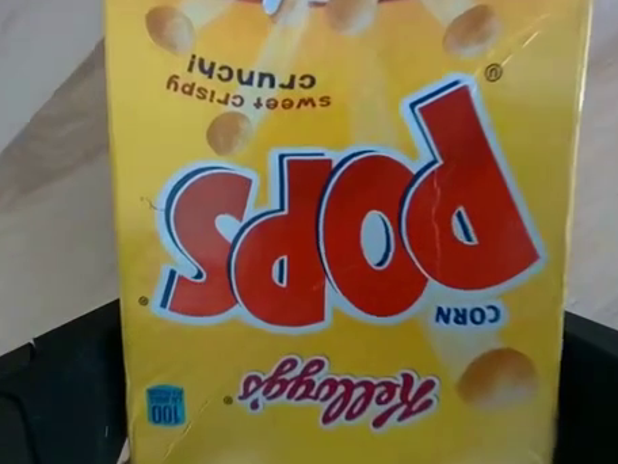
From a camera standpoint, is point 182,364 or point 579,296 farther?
point 579,296

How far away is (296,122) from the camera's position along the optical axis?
70 millimetres

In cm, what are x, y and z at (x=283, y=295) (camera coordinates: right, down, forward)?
(-0.4, 1.0, 7.2)

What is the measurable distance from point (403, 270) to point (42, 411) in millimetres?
58

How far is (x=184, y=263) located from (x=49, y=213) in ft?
0.210

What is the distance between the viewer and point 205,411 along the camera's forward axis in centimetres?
7.3

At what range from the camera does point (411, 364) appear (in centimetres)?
7.3

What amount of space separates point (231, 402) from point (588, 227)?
3.66 inches

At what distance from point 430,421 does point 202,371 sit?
3.9 centimetres

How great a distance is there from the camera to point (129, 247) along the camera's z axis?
0.070 meters

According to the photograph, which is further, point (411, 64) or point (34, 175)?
point (34, 175)

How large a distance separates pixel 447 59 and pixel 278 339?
0.052m

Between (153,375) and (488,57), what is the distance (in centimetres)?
7.4

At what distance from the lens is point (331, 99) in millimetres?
69

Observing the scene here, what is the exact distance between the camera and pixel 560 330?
7.4 centimetres

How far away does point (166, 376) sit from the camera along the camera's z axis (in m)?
0.072

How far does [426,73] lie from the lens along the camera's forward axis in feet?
0.226

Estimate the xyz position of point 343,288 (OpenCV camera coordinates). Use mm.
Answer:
(6, 9, 72)

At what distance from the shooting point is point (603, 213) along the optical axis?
10.8cm

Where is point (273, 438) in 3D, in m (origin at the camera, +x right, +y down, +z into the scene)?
(-0.006, 0.035, 0.073)
